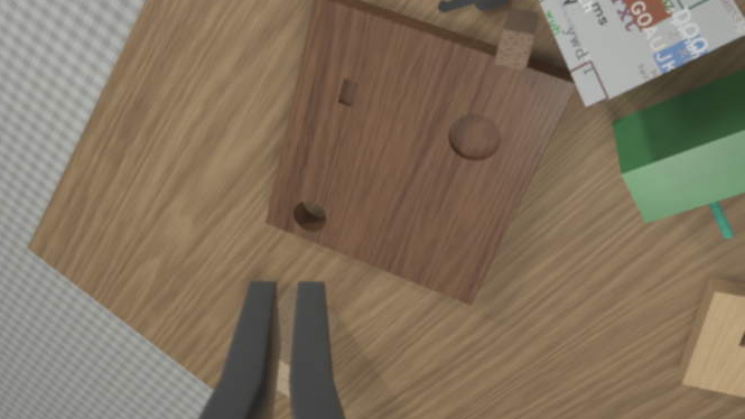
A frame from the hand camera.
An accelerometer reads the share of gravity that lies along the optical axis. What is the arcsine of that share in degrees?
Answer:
~56°
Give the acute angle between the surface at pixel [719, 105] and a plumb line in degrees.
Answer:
~0°
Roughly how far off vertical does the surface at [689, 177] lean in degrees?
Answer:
~90°
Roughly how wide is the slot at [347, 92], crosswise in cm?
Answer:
~1.0 cm
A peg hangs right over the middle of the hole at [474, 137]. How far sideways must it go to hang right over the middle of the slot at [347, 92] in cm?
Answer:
~9.3 cm
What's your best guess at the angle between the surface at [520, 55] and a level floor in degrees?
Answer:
~0°
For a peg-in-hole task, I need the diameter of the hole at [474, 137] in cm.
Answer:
~3.5 cm
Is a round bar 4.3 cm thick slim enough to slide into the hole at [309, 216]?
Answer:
no
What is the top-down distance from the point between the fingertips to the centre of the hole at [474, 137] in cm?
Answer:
~10.0 cm
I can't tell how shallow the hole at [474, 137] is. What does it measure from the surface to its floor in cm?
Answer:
~0.7 cm
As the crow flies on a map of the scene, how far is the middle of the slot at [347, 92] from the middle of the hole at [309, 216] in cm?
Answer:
~11.3 cm
